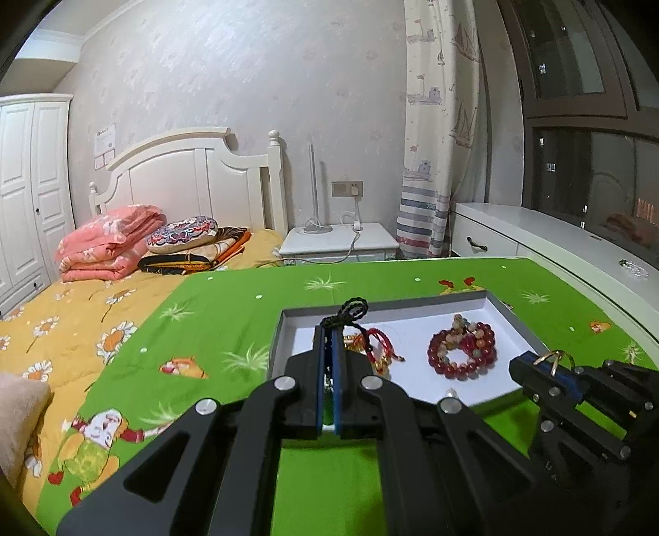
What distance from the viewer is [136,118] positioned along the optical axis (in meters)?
1.12

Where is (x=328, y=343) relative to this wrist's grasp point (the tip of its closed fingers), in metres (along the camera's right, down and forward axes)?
(0.000, -0.003, -0.019)

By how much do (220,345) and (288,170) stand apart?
1.23 meters

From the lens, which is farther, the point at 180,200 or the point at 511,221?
the point at 180,200

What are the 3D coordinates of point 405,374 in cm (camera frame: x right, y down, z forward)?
(7.8, 10.6, 23.8)

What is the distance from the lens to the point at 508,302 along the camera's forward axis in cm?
33.6

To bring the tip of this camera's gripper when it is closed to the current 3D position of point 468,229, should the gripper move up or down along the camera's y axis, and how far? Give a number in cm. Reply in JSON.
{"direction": "up", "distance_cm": 18.7}

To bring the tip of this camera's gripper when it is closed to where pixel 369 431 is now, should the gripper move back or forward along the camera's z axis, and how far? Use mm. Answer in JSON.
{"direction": "back", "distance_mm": 63}

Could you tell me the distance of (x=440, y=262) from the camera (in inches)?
19.41

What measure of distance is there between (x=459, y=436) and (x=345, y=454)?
151 millimetres

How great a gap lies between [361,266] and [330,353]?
0.40 meters

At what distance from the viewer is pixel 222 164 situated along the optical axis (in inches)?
49.79

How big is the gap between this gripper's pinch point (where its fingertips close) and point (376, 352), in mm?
161

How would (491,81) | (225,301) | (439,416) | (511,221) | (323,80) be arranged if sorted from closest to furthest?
(439,416)
(225,301)
(511,221)
(491,81)
(323,80)

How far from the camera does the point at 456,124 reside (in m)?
0.73

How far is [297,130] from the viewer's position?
4.080 ft

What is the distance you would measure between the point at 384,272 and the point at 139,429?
45.4 centimetres

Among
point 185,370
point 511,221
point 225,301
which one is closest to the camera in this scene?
point 185,370

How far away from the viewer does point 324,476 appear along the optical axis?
0.483 ft

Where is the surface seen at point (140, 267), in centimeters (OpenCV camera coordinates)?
(-92.9, -1.8, 100.8)

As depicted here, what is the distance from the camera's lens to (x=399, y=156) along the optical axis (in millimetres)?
1309

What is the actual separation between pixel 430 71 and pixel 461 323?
121.0cm

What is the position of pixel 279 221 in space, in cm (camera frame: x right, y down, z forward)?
(-28.1, -28.4, 140.8)

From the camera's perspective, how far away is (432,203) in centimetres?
104.3

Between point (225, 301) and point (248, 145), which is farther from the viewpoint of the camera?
point (248, 145)

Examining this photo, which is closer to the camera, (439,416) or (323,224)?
(439,416)

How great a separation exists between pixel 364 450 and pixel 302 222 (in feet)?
4.47
